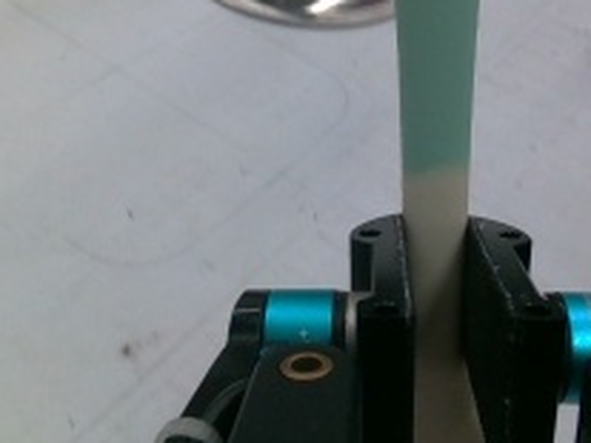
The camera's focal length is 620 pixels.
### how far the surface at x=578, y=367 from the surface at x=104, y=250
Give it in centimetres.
19.5

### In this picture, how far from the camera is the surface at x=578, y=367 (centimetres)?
7.2

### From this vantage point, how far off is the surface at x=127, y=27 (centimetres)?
32.5

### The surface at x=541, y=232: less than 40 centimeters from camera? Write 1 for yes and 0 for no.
1

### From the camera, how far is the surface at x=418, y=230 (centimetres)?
9.4

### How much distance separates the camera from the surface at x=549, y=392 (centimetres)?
7.3

